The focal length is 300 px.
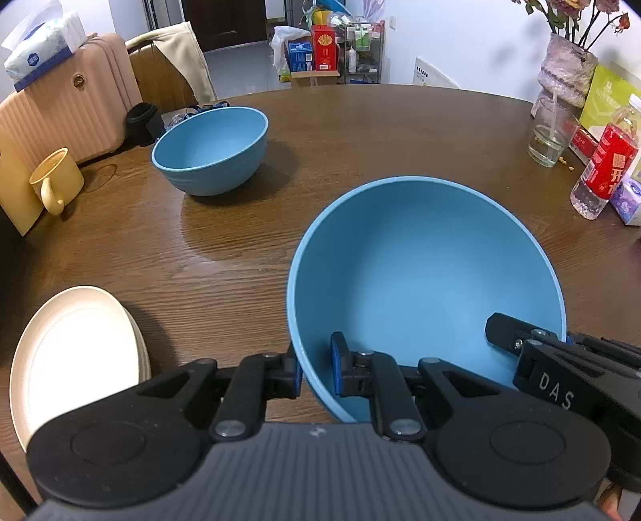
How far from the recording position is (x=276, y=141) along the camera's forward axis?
438 mm

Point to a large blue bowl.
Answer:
[425, 273]

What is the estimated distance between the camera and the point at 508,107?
0.559 metres

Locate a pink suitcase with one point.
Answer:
(80, 104)

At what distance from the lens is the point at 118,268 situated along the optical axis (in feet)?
1.011

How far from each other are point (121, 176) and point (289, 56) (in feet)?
5.457

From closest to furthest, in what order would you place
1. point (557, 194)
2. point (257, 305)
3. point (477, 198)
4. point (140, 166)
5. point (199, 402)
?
point (199, 402), point (477, 198), point (257, 305), point (557, 194), point (140, 166)

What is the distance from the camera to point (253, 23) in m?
3.322

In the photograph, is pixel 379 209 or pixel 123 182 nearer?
pixel 379 209

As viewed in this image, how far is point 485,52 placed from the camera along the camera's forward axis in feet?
2.450

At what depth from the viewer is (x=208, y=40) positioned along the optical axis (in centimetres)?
338.8

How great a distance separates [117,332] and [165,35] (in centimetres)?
72.5

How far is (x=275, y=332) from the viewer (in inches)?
10.35

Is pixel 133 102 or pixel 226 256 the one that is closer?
pixel 226 256

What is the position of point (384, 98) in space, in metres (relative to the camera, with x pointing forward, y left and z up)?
(0.532, -0.131, 0.343)

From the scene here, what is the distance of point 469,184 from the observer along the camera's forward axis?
37.5 cm

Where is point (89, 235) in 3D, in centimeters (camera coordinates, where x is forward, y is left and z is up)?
(34.4, 34.0, 4.6)

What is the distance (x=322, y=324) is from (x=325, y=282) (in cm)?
2.4

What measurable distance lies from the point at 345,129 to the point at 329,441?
0.479 m

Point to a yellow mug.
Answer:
(56, 180)
